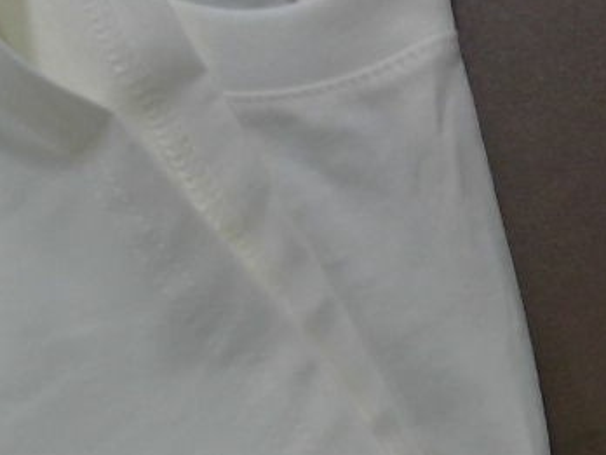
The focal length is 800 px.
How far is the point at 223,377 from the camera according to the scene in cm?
18.6

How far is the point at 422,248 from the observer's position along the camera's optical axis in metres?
0.177

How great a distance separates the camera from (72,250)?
0.197 meters

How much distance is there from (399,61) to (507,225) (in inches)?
1.73

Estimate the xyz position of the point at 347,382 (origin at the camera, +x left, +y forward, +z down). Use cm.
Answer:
(-1.0, 17.9, 3.4)

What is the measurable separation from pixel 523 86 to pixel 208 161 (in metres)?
0.074

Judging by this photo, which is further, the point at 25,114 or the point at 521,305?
the point at 25,114

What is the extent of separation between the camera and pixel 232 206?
188mm

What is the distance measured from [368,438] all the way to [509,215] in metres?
0.058

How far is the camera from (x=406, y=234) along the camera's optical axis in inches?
7.01

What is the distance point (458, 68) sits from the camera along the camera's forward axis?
0.177 meters

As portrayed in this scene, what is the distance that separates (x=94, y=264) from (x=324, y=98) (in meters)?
0.068

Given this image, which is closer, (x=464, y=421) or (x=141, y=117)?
(x=464, y=421)

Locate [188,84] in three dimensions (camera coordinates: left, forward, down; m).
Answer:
(0.027, 0.192, -0.034)

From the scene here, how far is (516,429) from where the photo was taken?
170 mm

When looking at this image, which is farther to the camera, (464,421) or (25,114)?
(25,114)

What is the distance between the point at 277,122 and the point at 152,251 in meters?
0.042

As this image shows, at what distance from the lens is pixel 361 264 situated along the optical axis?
0.180 m

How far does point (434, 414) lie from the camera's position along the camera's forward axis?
175 millimetres

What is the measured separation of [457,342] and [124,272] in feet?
0.260

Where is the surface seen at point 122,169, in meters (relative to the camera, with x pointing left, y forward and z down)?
(0.043, 0.195, -0.014)
